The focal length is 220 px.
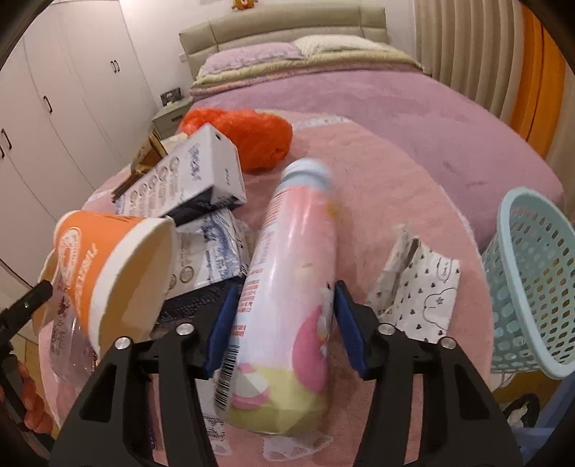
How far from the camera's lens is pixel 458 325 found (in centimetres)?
10.9

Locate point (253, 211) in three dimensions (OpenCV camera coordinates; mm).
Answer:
(-30, -20, 194)

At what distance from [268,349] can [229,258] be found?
0.063 metres

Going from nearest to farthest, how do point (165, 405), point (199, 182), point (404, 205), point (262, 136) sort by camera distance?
point (165, 405)
point (199, 182)
point (404, 205)
point (262, 136)

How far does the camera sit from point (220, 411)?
69 millimetres

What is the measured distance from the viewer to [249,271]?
11.2 cm

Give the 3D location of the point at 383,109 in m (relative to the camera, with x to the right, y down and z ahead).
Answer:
(0.370, -0.481, 0.698)

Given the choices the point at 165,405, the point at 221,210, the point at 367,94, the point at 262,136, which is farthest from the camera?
the point at 367,94

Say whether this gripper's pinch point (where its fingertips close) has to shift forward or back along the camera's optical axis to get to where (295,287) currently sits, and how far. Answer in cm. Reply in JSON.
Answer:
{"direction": "back", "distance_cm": 3.3}

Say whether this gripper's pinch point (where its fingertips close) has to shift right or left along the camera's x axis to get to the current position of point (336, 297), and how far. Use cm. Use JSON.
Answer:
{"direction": "right", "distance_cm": 2.4}

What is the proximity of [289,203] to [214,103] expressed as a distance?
3.962 ft

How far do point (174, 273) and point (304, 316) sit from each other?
3.58 inches

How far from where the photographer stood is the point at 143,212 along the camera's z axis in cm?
14.9

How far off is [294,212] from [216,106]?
3.800ft

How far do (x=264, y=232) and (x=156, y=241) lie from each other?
0.064 meters

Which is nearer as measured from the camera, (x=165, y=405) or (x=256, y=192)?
(x=165, y=405)

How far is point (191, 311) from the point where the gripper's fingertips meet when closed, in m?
0.074

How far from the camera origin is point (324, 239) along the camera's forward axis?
11.9 cm

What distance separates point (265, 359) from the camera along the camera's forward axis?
0.250 ft

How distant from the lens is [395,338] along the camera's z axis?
0.227ft

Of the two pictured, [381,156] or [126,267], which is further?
[381,156]

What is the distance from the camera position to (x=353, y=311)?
0.293ft

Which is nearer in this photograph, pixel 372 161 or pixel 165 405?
pixel 165 405

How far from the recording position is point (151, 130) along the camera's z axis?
64.64 inches

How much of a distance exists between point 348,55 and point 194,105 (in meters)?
1.068

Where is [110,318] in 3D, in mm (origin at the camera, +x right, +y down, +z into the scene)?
(-94, 45, 84)

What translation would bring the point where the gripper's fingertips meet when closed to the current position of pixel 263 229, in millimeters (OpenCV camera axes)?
(-15, -39, 1)
